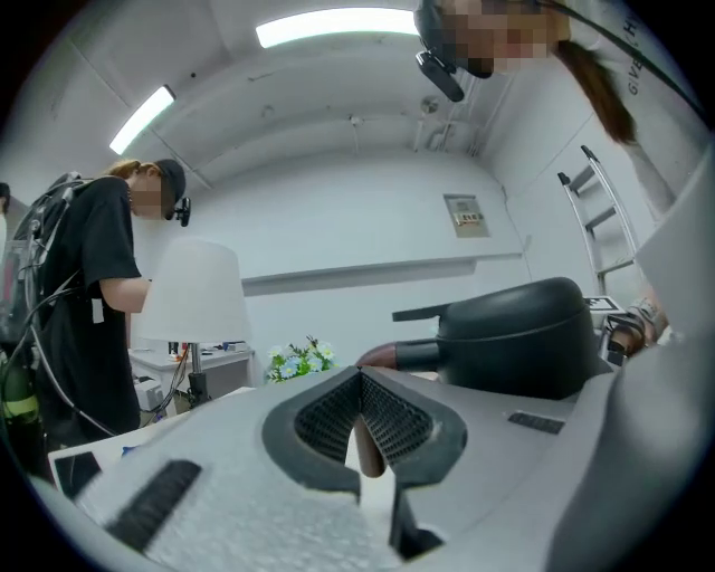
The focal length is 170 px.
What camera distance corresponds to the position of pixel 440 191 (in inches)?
67.90

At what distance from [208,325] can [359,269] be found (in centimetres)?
152.6

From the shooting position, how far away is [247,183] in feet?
6.386

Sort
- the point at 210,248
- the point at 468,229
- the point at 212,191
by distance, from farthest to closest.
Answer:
the point at 212,191
the point at 468,229
the point at 210,248

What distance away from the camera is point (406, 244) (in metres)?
1.609

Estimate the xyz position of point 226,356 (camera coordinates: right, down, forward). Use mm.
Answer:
(-1176, 649, 1222)

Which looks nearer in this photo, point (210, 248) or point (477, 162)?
point (210, 248)

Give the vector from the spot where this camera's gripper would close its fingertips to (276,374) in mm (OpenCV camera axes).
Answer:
(-188, 148, 219)

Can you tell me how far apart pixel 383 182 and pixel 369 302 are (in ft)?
4.535

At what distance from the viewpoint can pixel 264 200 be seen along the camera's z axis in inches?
72.69

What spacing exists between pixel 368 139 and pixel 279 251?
6.015 feet

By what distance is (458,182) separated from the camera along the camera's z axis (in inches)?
68.87

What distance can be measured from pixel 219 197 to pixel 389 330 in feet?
9.773

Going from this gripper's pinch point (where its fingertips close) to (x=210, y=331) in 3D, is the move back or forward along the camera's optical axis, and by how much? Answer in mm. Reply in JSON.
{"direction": "forward", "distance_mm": 95}

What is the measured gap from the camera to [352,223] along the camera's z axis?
1687mm

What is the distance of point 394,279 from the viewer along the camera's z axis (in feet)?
5.498

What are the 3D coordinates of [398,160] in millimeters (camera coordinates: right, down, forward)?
(524, -1604, 1856)

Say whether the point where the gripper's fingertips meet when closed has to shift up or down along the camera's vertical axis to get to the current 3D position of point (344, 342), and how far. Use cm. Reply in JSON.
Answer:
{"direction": "down", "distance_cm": 51.0}

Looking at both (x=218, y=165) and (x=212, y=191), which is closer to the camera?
(x=218, y=165)

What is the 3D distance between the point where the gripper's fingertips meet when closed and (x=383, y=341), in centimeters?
156.1

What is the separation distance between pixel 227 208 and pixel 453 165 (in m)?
3.134

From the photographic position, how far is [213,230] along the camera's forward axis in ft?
5.996

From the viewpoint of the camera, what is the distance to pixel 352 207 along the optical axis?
5.677 ft

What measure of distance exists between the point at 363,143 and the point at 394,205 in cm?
107.7

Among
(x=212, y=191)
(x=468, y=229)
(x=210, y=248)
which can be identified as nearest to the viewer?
(x=210, y=248)

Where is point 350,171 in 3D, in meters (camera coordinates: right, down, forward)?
(-0.089, -1.391, 1.844)

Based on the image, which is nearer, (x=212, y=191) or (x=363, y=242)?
(x=363, y=242)
